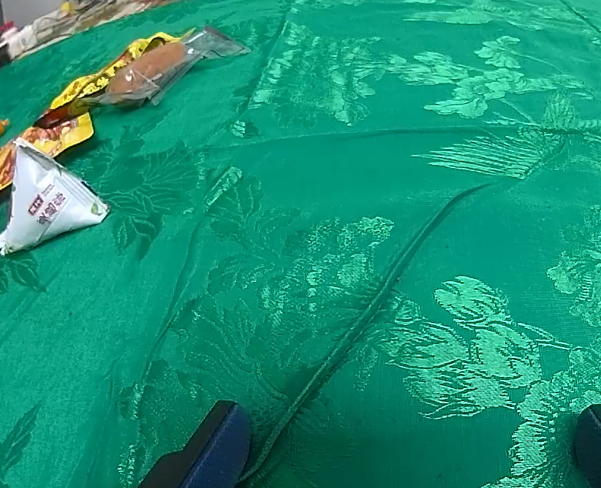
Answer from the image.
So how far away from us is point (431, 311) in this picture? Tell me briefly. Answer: Point (431, 311) lies at roughly 13.2 cm from the camera.
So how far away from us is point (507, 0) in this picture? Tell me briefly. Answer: Point (507, 0) lies at roughly 32.6 cm from the camera.
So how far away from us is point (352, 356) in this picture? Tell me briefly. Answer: Point (352, 356) lies at roughly 12.7 cm from the camera.
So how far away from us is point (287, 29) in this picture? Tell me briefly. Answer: Point (287, 29) lies at roughly 32.0 cm from the camera.
